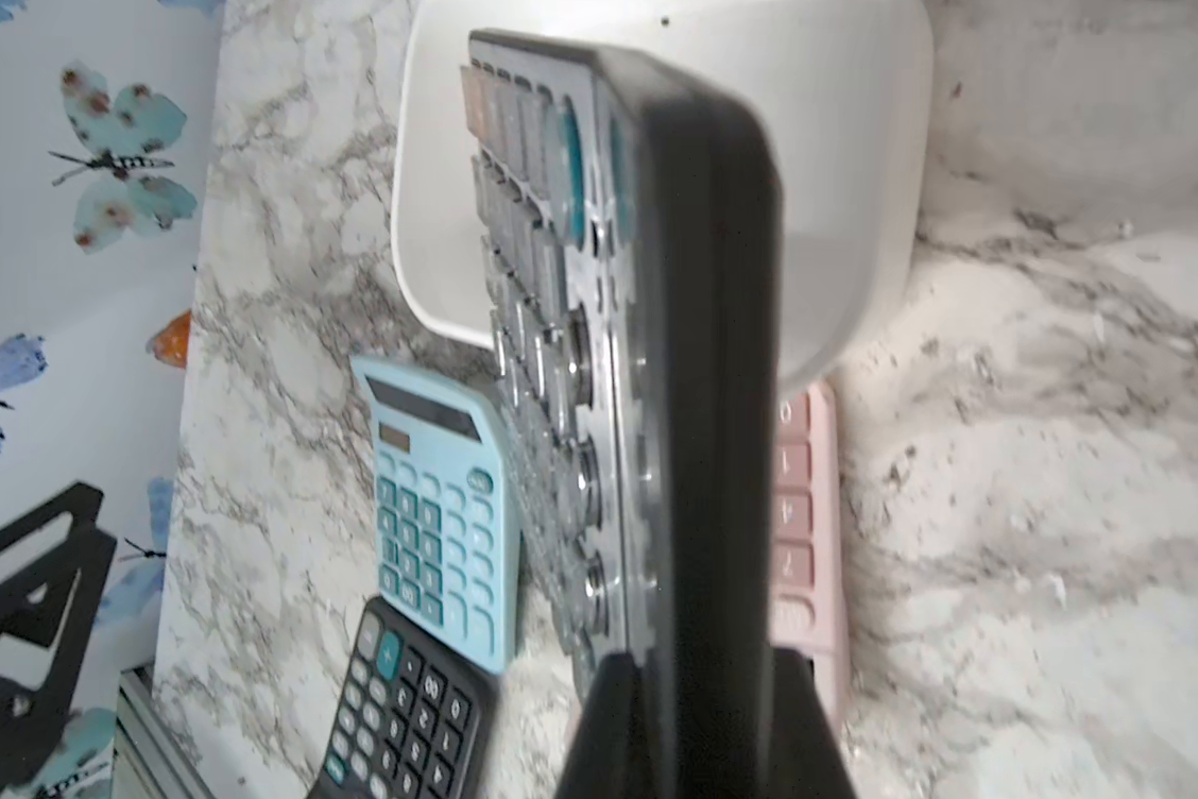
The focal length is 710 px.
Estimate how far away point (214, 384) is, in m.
0.60
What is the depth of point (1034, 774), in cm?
23.1
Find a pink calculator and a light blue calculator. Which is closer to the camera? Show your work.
Pink calculator: at (807, 588), depth ≈ 25.6 cm
Light blue calculator: at (446, 508), depth ≈ 37.8 cm
Comparison: 25.6 < 37.8
Closer to the camera: pink calculator
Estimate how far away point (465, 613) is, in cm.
37.7
